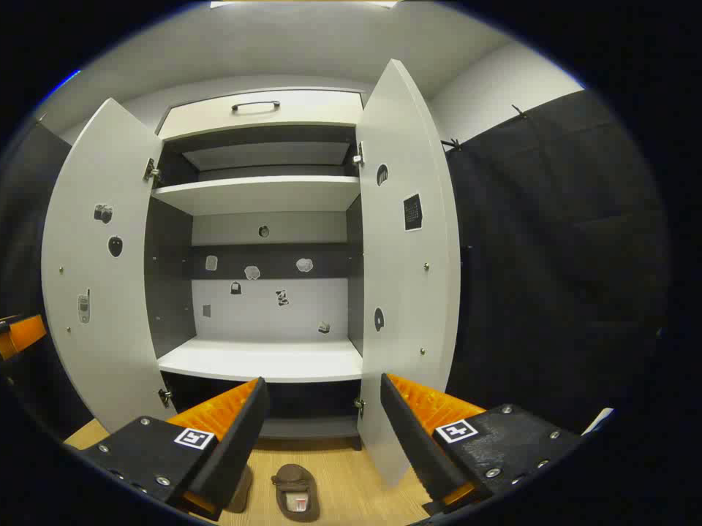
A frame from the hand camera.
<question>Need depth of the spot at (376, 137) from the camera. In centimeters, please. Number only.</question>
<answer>36.3</answer>
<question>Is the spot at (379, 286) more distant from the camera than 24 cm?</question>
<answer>Yep</answer>
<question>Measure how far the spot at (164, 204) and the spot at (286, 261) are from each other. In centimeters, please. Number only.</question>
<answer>43.2</answer>
